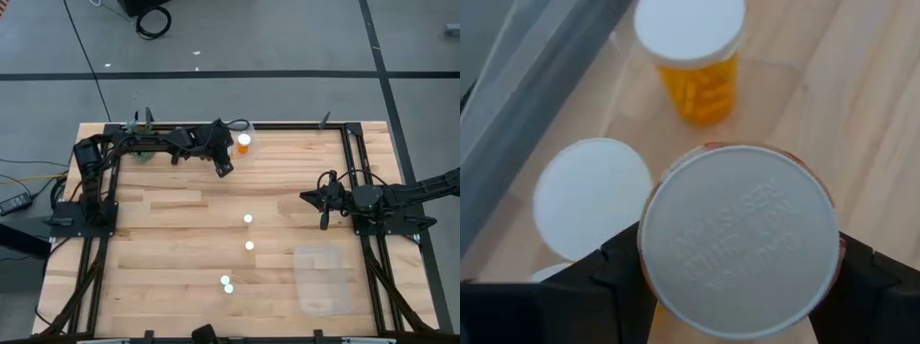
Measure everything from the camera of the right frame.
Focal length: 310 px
**Question:** Q: distance between the white cap at <739, 240> and the orange bottle at <692, 57>? I need it in cm. A rough figure will do.
**Answer:** 8

**Question:** So how far away from us is the white cap at <739, 240> in this picture? I need it in cm. A rough figure will do.
**Answer:** 6

**Question:** farther from camera: the spot at pixel <868, 49> or the orange bottle at <692, 57>?
**Answer:** spot at pixel <868, 49>

**Question:** Estimate the camera's range to the spot at pixel <590, 91>. I need it in cm. A rough figure will do.
**Answer:** 19

